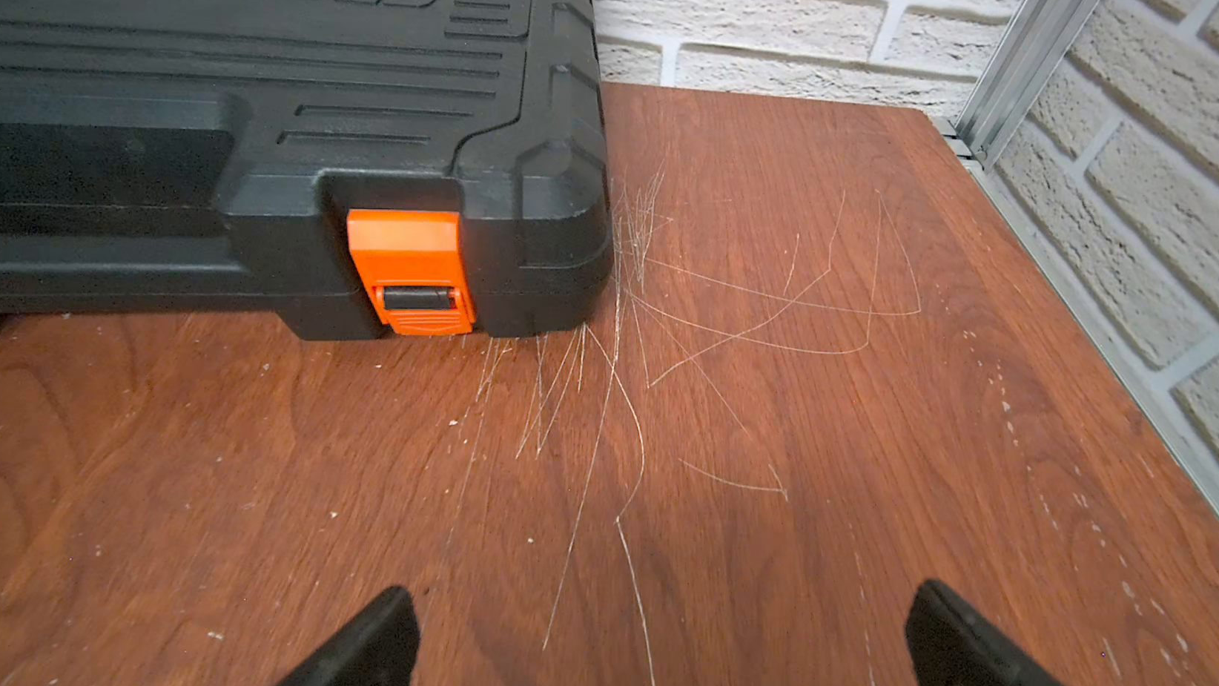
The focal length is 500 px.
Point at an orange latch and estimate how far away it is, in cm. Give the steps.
Location: (405, 251)
Edge pixels: (361, 279), (463, 263)
Size in pixels = sqrt((463 - 361)**2 + (279 - 263)**2) = 103 px
Physical size ~ 3.6 cm
Depth = focal length * physical size / size in pixels = 500 * 3.6 / 103 = 17.5 cm
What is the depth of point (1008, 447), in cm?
21.3
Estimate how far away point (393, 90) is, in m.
0.182
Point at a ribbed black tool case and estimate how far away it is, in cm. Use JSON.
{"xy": [292, 109], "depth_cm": 16.8}
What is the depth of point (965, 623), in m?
0.078
